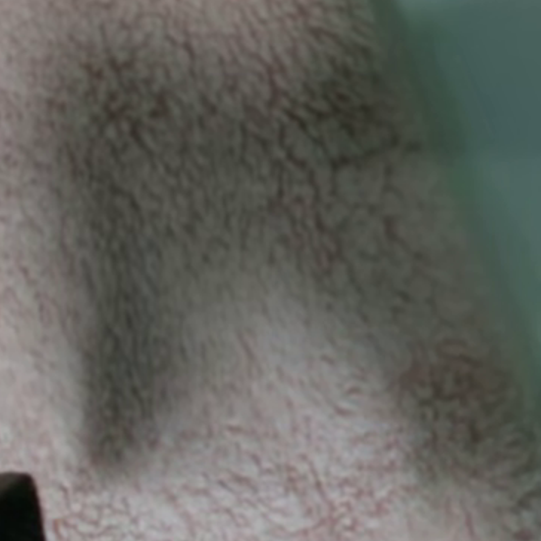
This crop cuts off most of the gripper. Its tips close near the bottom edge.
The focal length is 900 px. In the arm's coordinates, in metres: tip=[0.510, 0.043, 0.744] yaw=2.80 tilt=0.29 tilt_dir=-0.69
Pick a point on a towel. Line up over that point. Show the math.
Towel: pixel (188, 296)
Going straight down, the gripper lands at: (397, 530)
Gap right in the image: about -0.030 m
Gap up in the image: about 0.031 m
Image right, in the arm's axes = (cos(yaw), sin(yaw)) = (cos(2.80), sin(2.80)) = (-0.942, 0.335)
Image up, in the arm's axes = (-sin(yaw), cos(yaw)) = (-0.335, -0.942)
Move = gap right * image right + gap up * image up = -0.030 * (-0.942, 0.335) + 0.031 * (-0.335, -0.942) = (0.018, -0.039) m
New position = tip + move = (0.510, 0.043) + (0.018, -0.039) = (0.528, 0.004) m
Length of the move = sqrt(0.018^2 + (-0.039)^2) = 0.043 m
Already lined up (within 0.02 m)? 0.043 >= 0.02, so no
